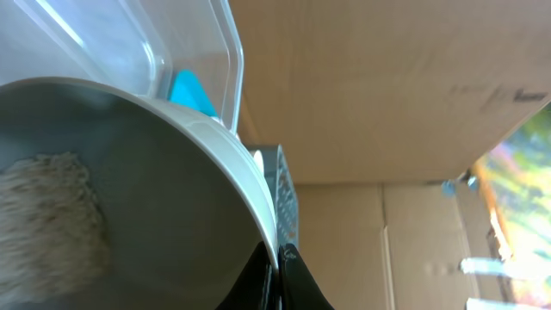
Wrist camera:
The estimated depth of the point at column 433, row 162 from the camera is one hundred two centimetres.
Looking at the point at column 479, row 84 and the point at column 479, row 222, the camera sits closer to the point at column 479, row 84.
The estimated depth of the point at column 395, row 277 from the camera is one hundred eight centimetres.
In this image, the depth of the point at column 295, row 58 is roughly sixty-three centimetres.
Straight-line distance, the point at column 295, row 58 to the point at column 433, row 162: seventy centimetres.
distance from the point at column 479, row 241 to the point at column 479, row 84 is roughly seventy-three centimetres
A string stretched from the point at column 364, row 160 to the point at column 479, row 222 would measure fifty-seven centimetres.
